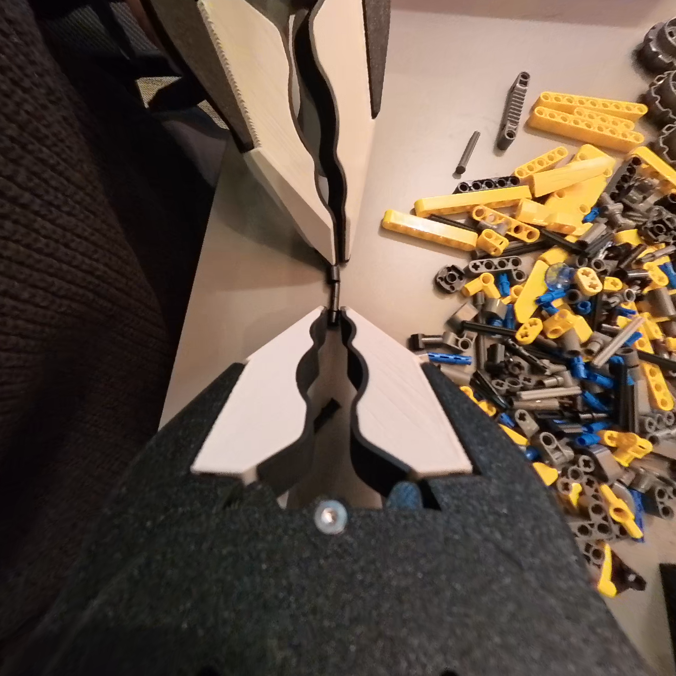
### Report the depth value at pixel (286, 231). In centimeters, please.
16.5

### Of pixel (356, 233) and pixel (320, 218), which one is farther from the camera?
pixel (356, 233)

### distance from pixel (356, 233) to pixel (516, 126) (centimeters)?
12.5

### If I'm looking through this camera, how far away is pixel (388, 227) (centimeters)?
16.5

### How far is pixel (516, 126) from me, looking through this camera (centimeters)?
17.9

